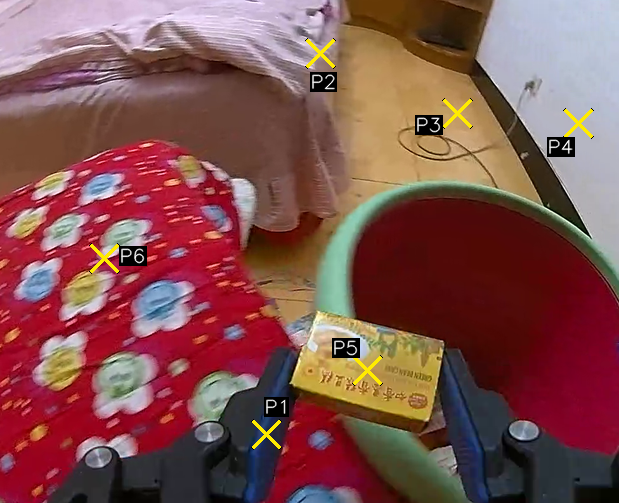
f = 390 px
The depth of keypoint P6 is 10 in.
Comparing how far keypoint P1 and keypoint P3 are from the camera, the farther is keypoint P3.
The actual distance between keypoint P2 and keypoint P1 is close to 33 in.
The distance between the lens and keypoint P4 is 42 in.
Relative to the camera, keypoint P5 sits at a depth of 4 in.
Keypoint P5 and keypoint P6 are 8 in apart.
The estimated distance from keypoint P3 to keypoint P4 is 28 in.
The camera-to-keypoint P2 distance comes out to 31 in.
